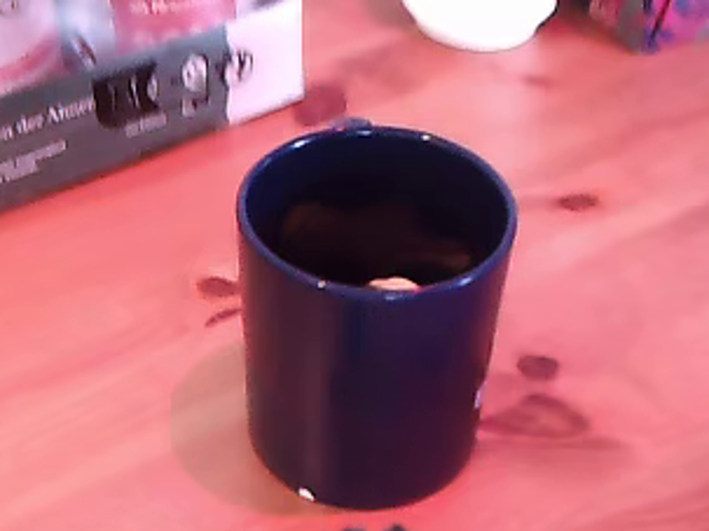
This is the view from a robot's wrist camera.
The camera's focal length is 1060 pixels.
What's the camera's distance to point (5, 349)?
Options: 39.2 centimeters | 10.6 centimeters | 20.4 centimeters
39.2 centimeters

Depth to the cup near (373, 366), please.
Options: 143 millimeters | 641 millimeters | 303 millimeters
303 millimeters

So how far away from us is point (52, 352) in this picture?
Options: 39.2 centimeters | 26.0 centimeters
39.2 centimeters

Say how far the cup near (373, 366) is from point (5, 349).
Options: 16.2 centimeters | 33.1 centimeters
16.2 centimeters

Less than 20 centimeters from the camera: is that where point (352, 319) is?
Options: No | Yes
No

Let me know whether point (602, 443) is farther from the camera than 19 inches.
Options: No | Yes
No

